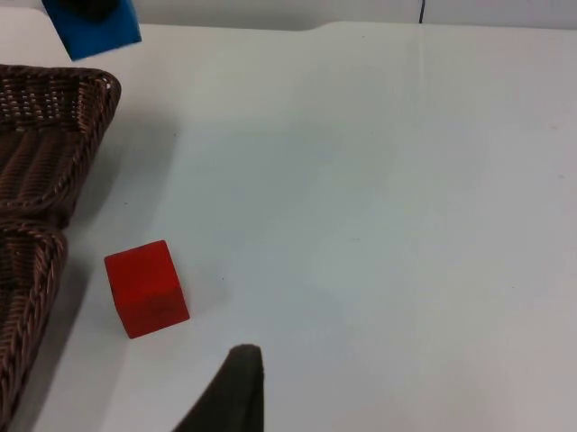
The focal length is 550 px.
How long do you think the red cube @ <146, 288> is? Answer: 6.7 cm
Could you tell me the width of the red cube @ <146, 288>? Answer: 4.7 cm
Tell me the distance from the camera to the red cube @ <146, 288>. Answer: 40.1 cm
